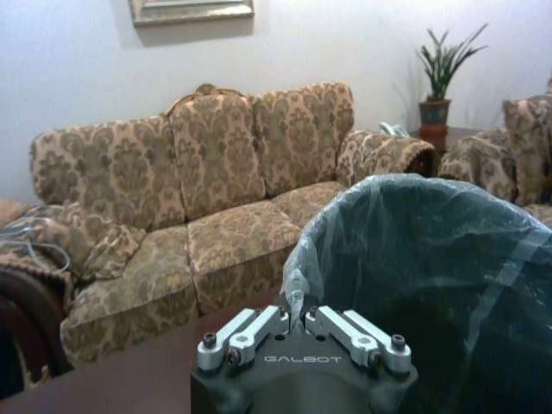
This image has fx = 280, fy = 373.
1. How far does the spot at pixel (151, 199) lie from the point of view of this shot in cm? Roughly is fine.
170 centimeters
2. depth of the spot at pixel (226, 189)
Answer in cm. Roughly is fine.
183 centimeters
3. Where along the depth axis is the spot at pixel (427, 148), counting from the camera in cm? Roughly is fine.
157 centimeters
